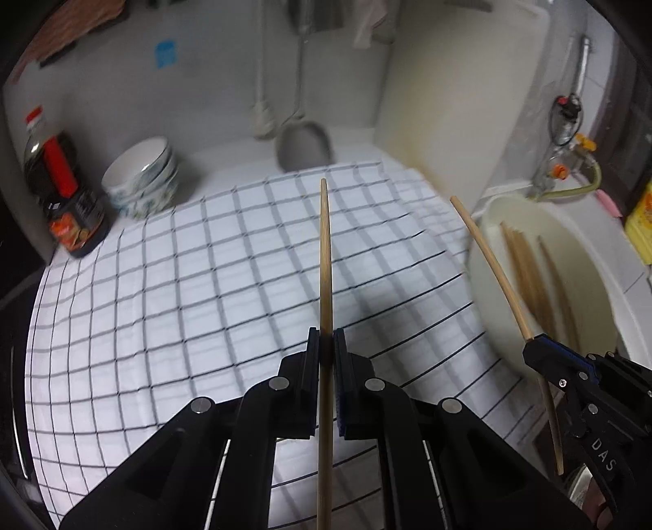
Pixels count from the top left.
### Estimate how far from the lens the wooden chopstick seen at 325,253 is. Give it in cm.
approx. 15.8 cm

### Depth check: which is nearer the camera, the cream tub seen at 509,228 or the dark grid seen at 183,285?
the dark grid

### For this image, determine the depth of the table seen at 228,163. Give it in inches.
approx. 15.8 in

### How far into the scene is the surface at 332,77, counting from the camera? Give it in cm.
approx. 35.2 cm

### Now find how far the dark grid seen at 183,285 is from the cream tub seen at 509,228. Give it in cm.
approx. 48.3 cm

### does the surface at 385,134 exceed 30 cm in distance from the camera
yes

